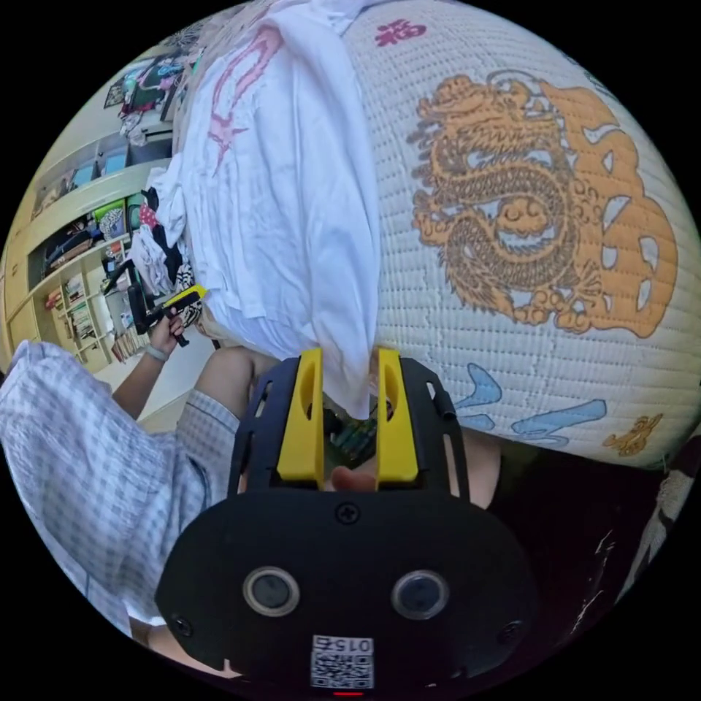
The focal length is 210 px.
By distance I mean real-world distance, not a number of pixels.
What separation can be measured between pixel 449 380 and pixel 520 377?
5.4cm

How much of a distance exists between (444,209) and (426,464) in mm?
137

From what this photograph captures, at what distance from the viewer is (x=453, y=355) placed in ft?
0.456

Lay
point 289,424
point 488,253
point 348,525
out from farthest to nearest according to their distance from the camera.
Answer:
point 488,253, point 289,424, point 348,525

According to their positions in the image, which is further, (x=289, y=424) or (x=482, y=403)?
(x=482, y=403)

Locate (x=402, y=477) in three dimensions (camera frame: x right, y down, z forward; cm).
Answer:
(1.8, 3.9, 5.9)

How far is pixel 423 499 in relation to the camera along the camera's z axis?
47 millimetres

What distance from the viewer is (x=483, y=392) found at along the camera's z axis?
0.442 ft

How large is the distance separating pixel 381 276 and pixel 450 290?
0.053 m

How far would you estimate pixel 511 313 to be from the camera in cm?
10.1

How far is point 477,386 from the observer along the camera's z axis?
13.7cm

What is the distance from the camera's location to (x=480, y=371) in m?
0.130

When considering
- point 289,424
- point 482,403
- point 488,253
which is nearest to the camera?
point 289,424

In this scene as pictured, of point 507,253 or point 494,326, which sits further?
point 494,326

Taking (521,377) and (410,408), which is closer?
(410,408)

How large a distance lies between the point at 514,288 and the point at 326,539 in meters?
0.146

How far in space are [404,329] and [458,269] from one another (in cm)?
6.1

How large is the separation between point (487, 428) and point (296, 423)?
163 millimetres

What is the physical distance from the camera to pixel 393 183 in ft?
0.351

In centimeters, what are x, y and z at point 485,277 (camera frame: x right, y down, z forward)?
(8.4, -4.8, 10.4)

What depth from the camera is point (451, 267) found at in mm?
115

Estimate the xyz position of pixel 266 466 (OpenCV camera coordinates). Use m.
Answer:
(-0.028, 0.037, 0.062)

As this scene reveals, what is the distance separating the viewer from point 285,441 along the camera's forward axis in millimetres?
70
